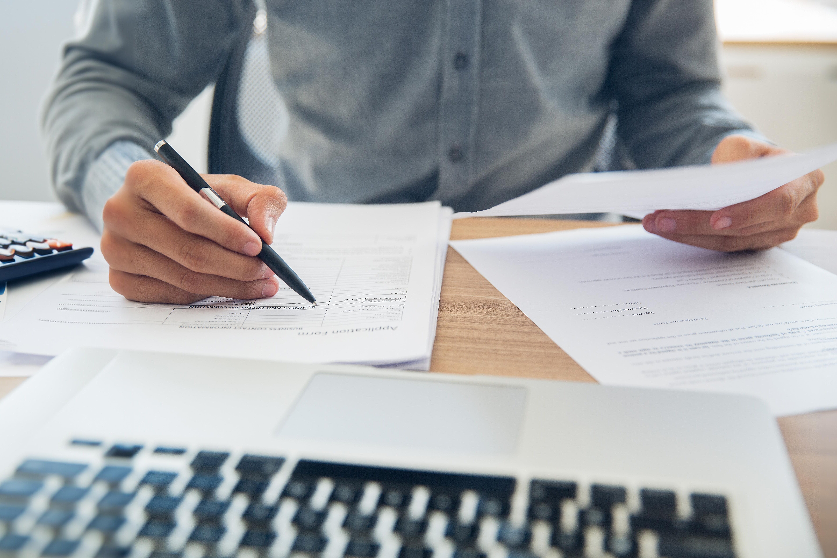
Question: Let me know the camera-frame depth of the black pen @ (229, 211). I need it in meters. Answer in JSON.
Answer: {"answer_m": 0.439}

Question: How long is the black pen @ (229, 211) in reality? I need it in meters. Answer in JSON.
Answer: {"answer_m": 0.128}

